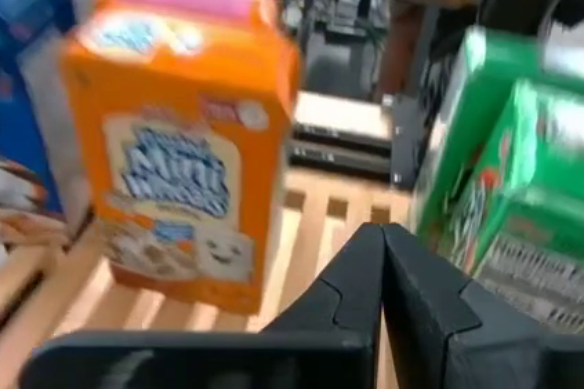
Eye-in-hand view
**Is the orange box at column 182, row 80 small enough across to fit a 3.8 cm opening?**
no

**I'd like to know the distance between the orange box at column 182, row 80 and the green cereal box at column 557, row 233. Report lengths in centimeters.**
Estimated: 12.1 cm.

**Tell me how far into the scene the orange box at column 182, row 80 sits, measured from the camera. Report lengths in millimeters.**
About 142 mm from the camera.

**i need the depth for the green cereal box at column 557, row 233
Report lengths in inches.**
I'd estimate 4.8 in.

